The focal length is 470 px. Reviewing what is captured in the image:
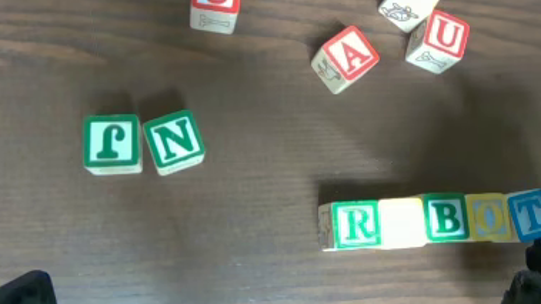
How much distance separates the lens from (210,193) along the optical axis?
0.978ft

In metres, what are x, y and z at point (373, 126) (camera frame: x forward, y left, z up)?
(0.326, -0.072, 0.018)

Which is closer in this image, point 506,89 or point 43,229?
point 43,229

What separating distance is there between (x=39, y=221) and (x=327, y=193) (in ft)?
0.588

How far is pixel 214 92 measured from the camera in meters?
0.310

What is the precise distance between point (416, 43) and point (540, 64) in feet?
0.386

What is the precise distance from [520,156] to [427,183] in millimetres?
80

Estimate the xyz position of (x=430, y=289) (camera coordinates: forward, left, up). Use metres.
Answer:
(0.313, -0.107, -0.092)

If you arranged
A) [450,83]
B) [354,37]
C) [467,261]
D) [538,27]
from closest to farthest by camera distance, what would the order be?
1. [354,37]
2. [467,261]
3. [450,83]
4. [538,27]

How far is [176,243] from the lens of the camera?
0.948 feet

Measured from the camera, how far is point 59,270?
274 mm

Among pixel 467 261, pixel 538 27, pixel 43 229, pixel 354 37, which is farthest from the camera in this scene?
pixel 538 27

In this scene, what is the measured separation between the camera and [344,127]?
0.322 metres

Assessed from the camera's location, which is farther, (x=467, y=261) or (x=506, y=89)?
(x=506, y=89)

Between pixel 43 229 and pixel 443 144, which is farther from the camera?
pixel 443 144

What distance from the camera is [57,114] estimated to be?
0.951 ft

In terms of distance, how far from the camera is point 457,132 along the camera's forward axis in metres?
0.338

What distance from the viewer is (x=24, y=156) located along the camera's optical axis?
28.2 centimetres

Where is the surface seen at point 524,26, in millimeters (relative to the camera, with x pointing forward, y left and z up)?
(366, -205, 101)

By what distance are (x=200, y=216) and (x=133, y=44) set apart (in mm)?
121

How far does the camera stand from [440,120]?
337 mm

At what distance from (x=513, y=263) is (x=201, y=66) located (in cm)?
25.7

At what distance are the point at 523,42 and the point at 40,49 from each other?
1.167ft
